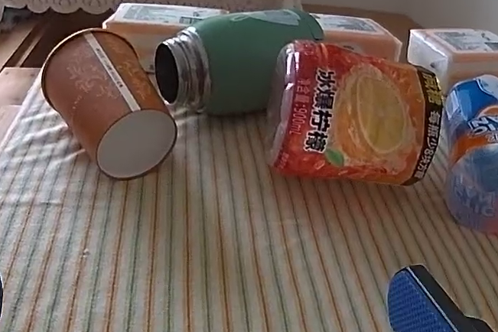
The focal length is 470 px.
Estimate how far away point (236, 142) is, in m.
0.34
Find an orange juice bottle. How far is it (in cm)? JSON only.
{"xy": [353, 116], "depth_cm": 25.6}
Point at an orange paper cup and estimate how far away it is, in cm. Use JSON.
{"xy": [109, 105], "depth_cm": 26.8}
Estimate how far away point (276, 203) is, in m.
0.28
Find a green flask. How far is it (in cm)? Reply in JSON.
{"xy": [239, 63], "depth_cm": 33.0}
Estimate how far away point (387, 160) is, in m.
0.26
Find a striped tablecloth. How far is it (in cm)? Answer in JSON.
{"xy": [193, 254], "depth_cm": 24.2}
